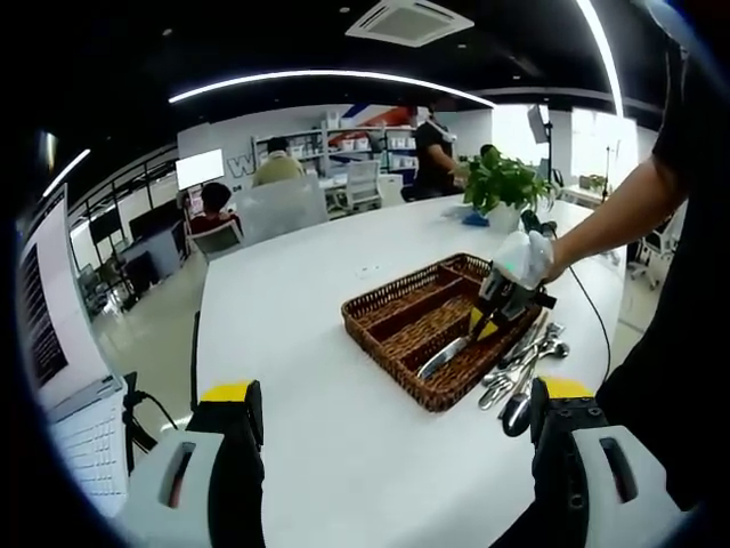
> Estimate how far from the lens the point at [350, 144] is.
A) 849.4cm
B) 1492.0cm
C) 483.6cm
D) 275.3cm
C
> What's the camera depth reading for the potted plant @ [502, 184]?
A) 349.8cm
B) 159.9cm
C) 73.1cm
D) 765.4cm
C
> Which is the more faraway one, the knife @ [443, 359] or the point at [234, 109]?
A) the point at [234, 109]
B) the knife @ [443, 359]
A
> Compute the depth of the point at [387, 347] in camera coordinates.
A) 39.4cm
B) 56.2cm
A
> Range to the point at [324, 313]?
A) 100.5cm
B) 24.7cm
C) 49.9cm
D) 202.7cm
C
> Need depth of the point at [445, 82] from the camera.
A) 383.5cm
B) 194.4cm
A
> How far back from the lens is the brown wicker basket @ [382, 299]?
A) 49.4cm
B) 89.6cm
A
